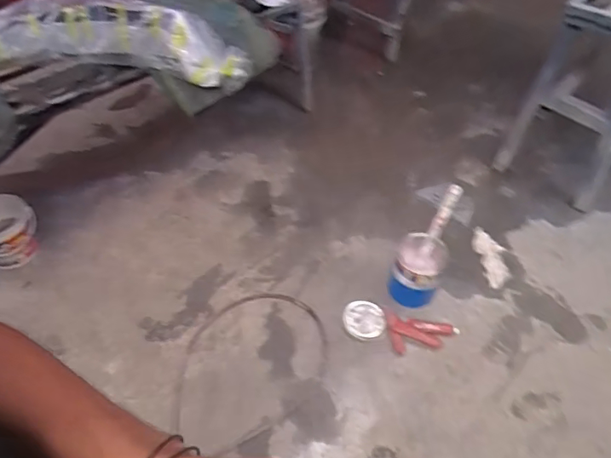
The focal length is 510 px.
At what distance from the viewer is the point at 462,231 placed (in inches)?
69.16

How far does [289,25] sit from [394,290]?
36.16 inches

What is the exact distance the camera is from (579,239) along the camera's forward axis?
173.3 cm

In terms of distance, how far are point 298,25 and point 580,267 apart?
47.92 inches

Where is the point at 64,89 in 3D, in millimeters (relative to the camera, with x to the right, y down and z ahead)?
(-620, -358, 1321)

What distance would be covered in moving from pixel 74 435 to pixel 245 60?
1253mm

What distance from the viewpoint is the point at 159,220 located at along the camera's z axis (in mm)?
1650

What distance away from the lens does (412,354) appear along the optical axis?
4.896ft

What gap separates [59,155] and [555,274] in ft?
5.659

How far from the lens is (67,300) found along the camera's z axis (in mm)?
1484

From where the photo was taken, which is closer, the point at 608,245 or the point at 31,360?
the point at 31,360

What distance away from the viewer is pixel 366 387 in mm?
1439

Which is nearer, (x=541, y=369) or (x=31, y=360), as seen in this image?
(x=31, y=360)

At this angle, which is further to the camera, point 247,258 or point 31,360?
point 247,258

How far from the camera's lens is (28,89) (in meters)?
1.283

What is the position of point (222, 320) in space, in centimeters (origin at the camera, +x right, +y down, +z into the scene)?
(-24.4, 27.0, 151.3)

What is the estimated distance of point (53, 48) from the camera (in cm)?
134.4

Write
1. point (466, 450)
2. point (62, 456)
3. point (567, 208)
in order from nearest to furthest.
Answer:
point (62, 456) < point (466, 450) < point (567, 208)

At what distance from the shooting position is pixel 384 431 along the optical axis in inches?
54.10

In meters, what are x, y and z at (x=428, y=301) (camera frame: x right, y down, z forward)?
(0.375, 0.223, 1.568)

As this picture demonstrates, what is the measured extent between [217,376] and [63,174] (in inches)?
33.58

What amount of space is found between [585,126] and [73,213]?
168.6 cm

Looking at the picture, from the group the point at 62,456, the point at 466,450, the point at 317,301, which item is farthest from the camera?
the point at 317,301
